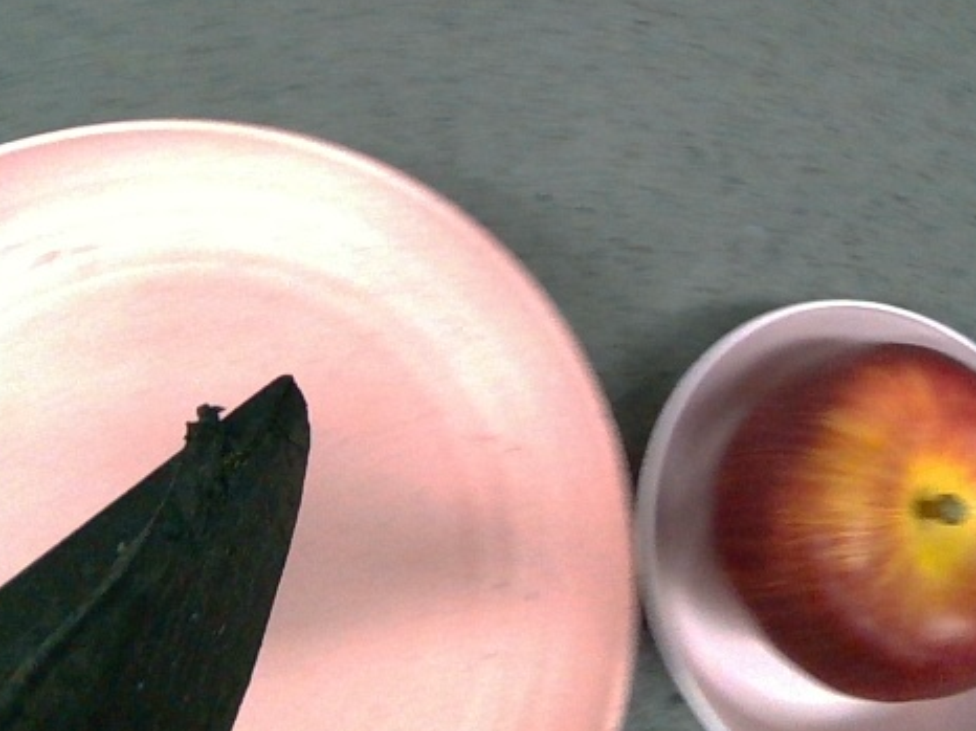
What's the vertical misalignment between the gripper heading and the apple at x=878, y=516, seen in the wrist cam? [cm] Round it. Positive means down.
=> 7
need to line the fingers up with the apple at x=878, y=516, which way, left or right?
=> right
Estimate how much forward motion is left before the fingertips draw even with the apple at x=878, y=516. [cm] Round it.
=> 4
